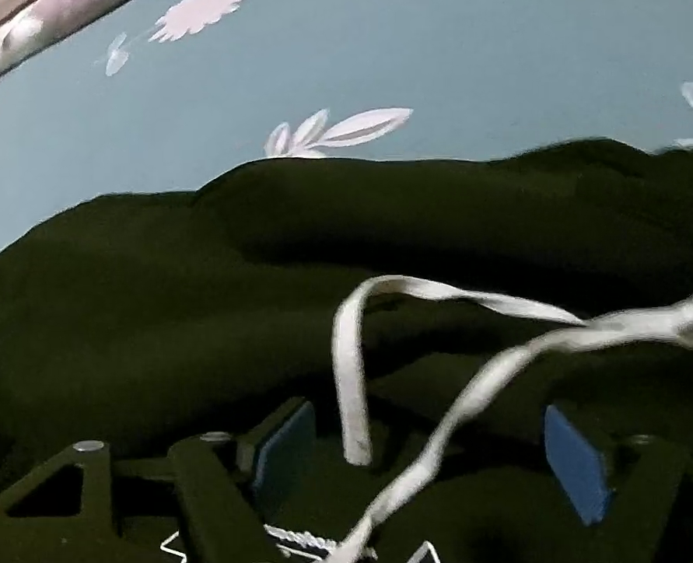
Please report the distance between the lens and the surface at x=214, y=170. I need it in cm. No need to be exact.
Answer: 43 cm, roughly.
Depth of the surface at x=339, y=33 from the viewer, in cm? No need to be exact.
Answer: The camera is 48 cm from the surface at x=339, y=33.
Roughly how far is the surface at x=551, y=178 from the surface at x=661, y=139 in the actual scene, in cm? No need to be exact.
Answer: That's roughly 10 cm.
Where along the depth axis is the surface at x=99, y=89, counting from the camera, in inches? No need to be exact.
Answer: 25 in, roughly.
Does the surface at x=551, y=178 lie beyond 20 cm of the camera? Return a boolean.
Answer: True
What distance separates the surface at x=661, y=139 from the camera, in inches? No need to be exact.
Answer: I'd say 11 in.
